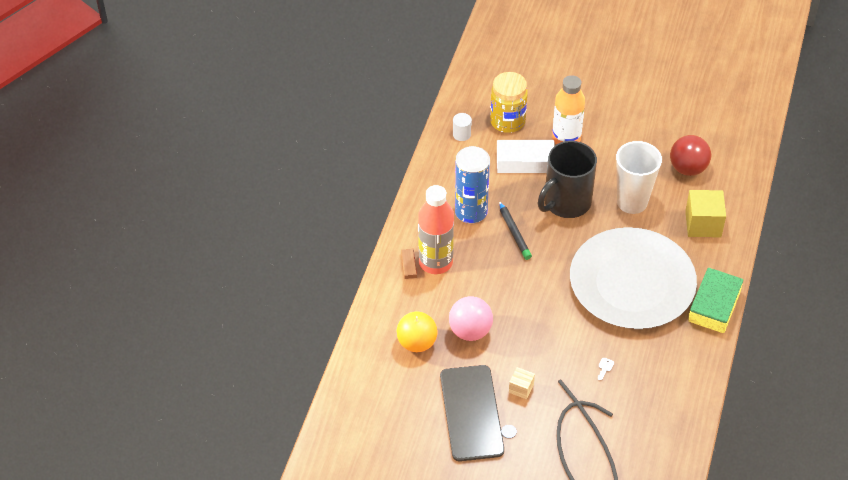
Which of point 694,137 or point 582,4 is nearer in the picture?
point 694,137

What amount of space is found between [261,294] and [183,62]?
78.4 cm

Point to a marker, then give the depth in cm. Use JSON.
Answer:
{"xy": [515, 232], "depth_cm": 250.6}

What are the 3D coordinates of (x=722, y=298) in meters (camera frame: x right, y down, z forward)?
(0.454, 0.089, 2.400)

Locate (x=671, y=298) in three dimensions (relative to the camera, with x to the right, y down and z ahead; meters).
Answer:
(0.381, 0.090, 2.430)

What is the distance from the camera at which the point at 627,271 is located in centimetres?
246.8

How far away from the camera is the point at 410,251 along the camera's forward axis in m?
2.48

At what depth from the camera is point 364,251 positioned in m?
3.68

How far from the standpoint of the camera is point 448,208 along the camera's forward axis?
2380 millimetres

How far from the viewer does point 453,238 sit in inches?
96.08

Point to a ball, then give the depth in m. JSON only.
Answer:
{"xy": [690, 155], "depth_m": 2.546}

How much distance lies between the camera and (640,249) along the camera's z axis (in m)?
2.49

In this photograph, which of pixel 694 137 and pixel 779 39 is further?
pixel 779 39

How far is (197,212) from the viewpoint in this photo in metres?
3.76

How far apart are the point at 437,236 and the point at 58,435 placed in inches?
52.61

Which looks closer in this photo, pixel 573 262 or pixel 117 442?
pixel 573 262

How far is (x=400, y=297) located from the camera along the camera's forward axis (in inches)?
96.20

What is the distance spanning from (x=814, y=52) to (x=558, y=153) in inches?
70.40

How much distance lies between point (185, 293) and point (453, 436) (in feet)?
4.80
